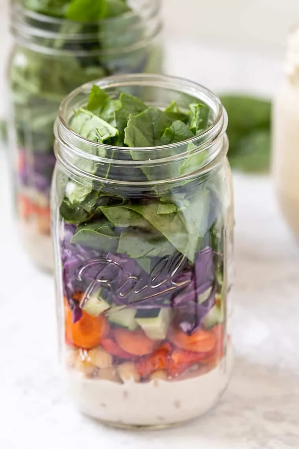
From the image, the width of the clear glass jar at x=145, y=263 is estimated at 9 cm.
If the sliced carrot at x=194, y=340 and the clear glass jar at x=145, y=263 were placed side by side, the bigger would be the clear glass jar.
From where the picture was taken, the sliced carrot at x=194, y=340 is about 55 cm away.
